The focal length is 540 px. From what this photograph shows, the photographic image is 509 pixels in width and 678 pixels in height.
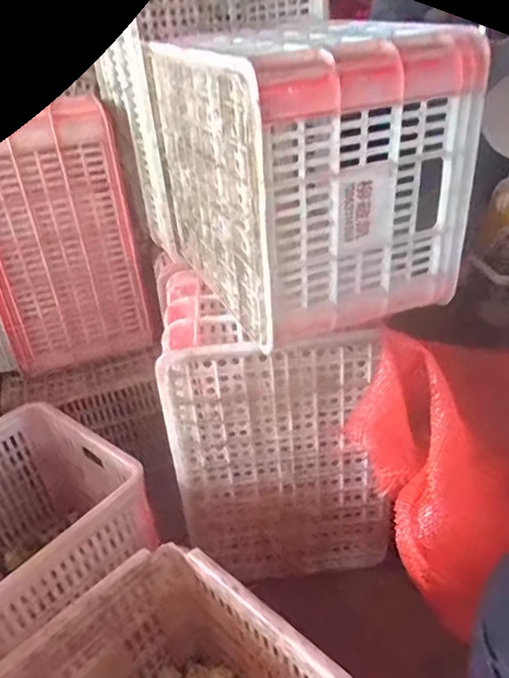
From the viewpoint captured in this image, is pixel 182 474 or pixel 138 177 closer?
pixel 182 474

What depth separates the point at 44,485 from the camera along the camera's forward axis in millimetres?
1098

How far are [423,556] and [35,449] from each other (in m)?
0.747

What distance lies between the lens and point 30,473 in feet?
3.519

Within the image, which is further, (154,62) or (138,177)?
(138,177)

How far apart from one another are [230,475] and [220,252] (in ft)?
1.154

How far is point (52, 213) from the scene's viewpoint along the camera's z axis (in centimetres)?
100.6

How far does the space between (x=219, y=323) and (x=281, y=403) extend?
153 mm

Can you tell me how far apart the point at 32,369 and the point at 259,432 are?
56.5 cm

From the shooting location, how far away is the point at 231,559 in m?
0.938

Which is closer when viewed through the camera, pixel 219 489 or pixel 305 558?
pixel 219 489

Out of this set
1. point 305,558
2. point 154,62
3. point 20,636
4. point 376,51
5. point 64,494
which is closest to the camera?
point 376,51

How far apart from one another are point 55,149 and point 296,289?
1.844 feet

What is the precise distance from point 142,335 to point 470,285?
741 mm

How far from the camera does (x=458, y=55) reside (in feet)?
2.012

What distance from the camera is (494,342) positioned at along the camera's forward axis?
4.368 feet

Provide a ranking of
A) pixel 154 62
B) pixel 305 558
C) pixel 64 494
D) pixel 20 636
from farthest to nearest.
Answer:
1. pixel 64 494
2. pixel 305 558
3. pixel 154 62
4. pixel 20 636

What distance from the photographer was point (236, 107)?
57.5 cm

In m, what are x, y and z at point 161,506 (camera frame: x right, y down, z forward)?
(-0.202, 0.364, 1.174)

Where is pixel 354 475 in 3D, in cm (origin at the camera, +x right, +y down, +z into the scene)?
(16.3, 22.2, 88.1)

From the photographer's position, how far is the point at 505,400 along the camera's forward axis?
0.864 m

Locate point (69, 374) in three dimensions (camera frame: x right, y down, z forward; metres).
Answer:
(-0.387, 0.075, 1.133)

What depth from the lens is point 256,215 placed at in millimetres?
608
